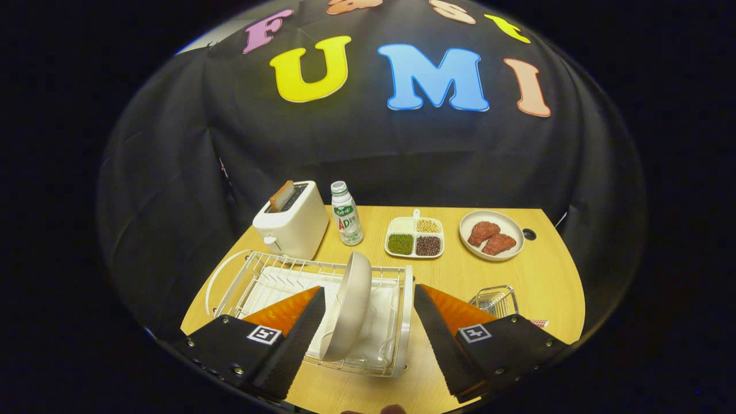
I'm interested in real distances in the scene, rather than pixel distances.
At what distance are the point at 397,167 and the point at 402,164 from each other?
2.1cm

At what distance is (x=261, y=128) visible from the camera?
533 mm

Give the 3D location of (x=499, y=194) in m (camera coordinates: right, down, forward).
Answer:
(0.483, -0.090, 0.599)

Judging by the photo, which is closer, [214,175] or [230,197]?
[214,175]

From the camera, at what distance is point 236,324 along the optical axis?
61 mm

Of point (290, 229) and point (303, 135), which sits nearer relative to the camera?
point (290, 229)

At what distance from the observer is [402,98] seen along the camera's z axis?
445 millimetres

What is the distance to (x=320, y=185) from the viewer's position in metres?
0.677

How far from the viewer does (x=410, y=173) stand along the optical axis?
1.993 ft

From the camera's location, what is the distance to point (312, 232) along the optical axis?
463mm

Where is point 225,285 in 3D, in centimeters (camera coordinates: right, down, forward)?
(-42.3, 23.3, 37.7)

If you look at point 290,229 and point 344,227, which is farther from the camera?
point 344,227

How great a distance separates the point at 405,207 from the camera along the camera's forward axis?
62.9 centimetres

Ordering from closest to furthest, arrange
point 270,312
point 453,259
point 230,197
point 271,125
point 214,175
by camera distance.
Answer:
1. point 270,312
2. point 453,259
3. point 271,125
4. point 214,175
5. point 230,197

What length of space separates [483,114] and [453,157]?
0.673 ft

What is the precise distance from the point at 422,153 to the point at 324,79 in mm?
419

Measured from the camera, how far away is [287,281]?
391 mm

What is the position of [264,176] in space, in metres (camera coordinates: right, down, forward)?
(-0.452, -0.180, 0.675)

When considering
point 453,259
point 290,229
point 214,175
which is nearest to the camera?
point 290,229

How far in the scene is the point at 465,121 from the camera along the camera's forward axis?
1.507 ft

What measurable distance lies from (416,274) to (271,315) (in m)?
0.362

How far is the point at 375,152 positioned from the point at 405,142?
0.100 meters

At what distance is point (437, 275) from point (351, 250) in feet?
0.762
